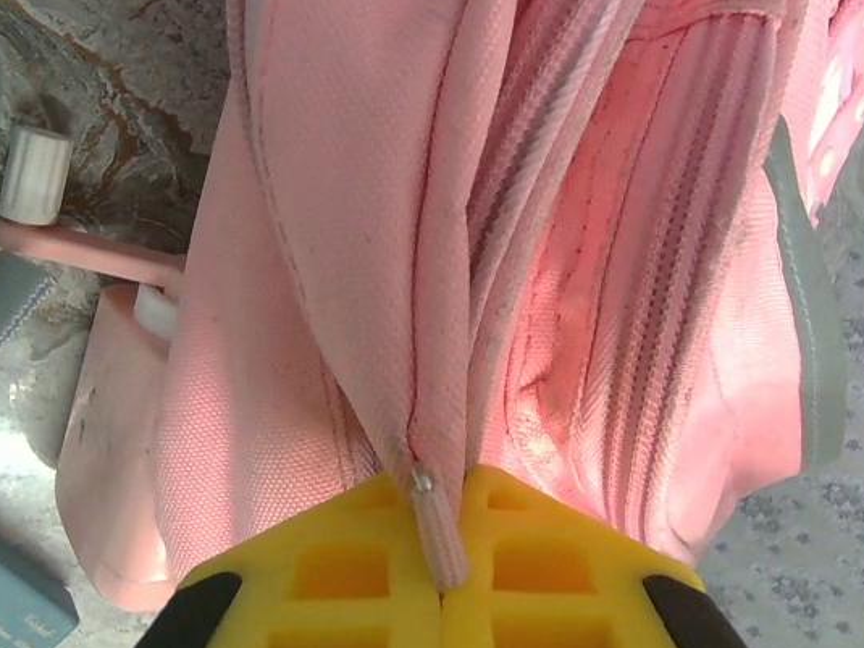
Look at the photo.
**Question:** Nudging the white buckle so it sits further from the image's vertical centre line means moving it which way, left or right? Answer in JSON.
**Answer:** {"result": "left"}

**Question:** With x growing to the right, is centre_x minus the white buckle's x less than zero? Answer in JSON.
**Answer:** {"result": "no"}

